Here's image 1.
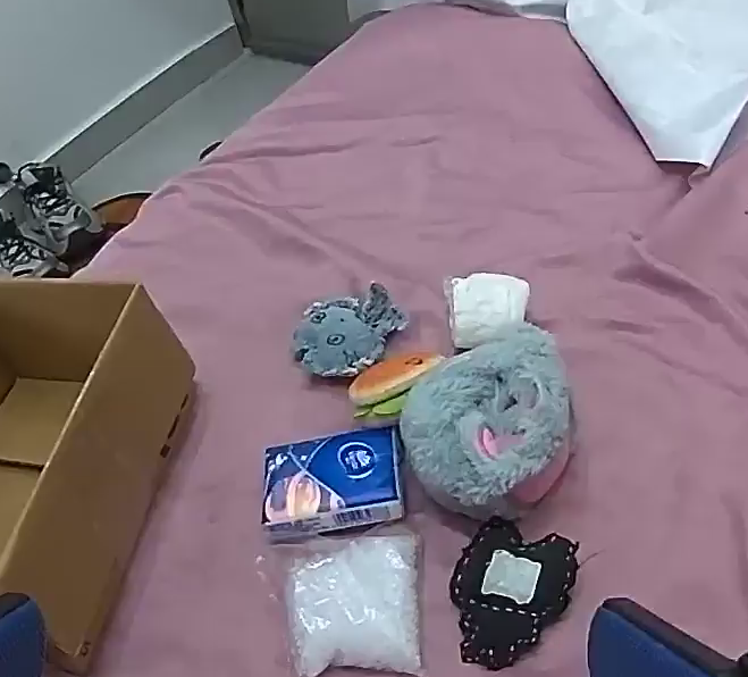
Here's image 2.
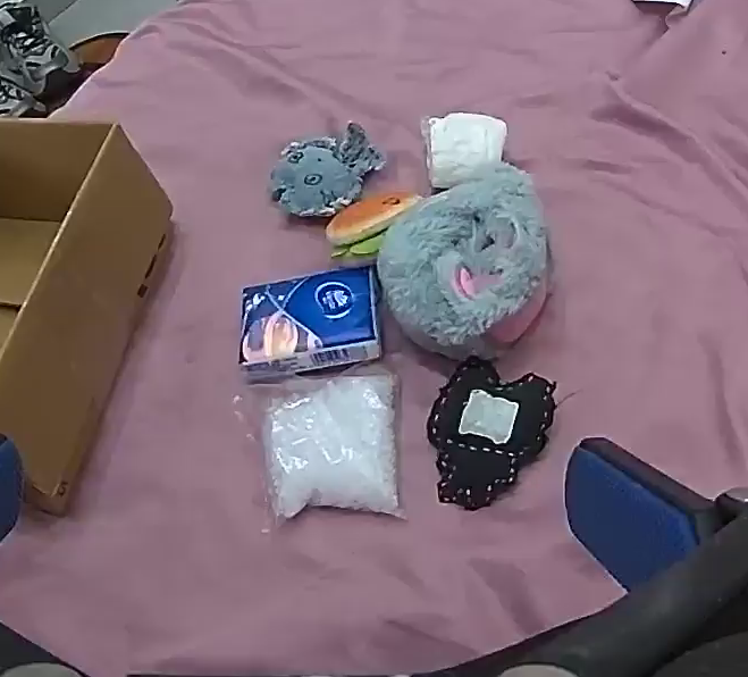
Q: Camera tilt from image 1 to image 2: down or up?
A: down
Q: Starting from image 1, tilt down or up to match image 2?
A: down
